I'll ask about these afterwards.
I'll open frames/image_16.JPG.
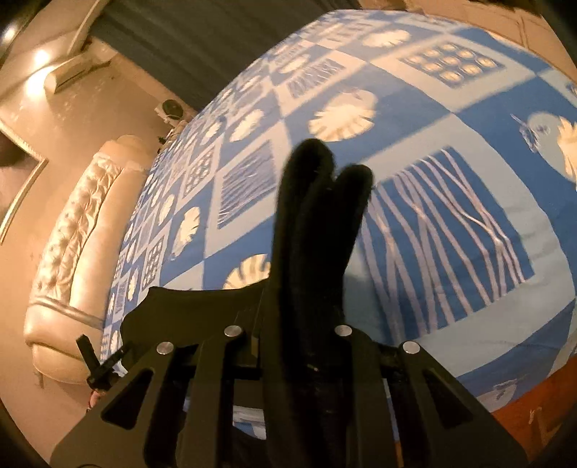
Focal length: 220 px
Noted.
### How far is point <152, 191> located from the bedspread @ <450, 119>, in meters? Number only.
1.429

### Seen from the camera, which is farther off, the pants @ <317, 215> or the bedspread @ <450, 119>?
bedspread

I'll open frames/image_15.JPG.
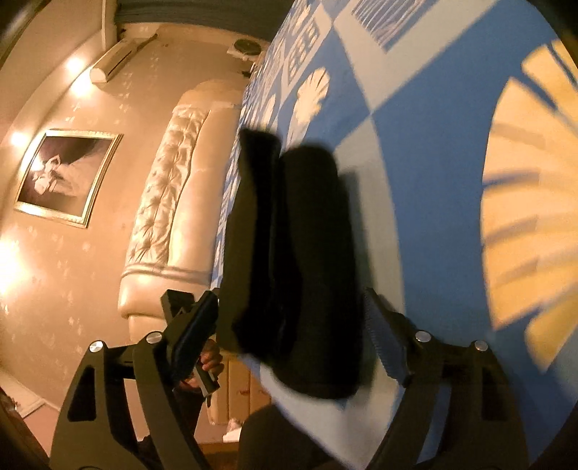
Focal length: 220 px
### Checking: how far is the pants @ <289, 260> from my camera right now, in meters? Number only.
0.120

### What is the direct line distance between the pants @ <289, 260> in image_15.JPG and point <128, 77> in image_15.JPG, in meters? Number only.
2.879

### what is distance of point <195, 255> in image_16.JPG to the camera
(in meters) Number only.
0.424

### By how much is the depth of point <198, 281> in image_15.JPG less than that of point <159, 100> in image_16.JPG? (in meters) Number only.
1.202

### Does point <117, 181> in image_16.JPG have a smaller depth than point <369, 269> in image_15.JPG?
no

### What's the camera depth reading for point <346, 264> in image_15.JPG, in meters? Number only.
0.122

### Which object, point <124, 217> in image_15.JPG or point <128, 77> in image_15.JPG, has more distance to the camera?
point <128, 77> in image_15.JPG

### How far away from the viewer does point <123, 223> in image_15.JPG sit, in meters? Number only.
1.276

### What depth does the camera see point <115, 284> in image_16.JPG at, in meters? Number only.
0.940

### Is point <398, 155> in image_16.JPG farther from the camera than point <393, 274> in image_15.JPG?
yes

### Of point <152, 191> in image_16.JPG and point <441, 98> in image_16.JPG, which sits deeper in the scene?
point <152, 191> in image_16.JPG

